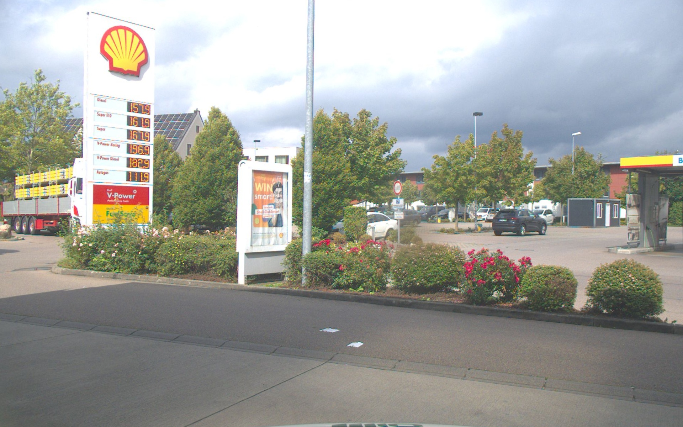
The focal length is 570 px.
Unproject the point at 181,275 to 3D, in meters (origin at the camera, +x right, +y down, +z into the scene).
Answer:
(-3.87, 1.45, 13.37)

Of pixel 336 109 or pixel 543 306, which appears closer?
pixel 543 306

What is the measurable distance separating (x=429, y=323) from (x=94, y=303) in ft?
19.6

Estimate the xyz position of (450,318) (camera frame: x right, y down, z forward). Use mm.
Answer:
(1553, 1560, 8667)

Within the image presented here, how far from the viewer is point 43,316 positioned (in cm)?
896

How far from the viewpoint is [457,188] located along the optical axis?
128 ft

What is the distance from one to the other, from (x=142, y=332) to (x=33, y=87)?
62596 mm

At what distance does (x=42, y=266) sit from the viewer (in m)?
17.6

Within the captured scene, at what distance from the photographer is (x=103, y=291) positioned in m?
11.6

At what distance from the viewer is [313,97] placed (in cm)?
1215

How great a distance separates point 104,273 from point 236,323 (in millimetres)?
7553

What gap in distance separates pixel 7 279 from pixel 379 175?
20.0 metres

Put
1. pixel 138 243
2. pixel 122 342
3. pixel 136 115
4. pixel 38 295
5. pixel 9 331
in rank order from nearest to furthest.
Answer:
1. pixel 122 342
2. pixel 9 331
3. pixel 38 295
4. pixel 138 243
5. pixel 136 115

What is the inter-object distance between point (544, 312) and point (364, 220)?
16697mm

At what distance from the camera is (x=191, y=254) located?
1363 cm

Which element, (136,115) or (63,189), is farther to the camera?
(63,189)

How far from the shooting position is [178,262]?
1327 centimetres

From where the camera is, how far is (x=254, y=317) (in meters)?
8.78

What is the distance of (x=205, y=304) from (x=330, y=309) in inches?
91.0

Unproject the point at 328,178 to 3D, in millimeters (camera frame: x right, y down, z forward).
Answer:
(-865, -1402, 26539)

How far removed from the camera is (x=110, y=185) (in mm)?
16991

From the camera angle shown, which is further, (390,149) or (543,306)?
(390,149)

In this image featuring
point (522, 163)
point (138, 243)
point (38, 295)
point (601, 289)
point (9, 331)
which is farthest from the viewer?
point (522, 163)
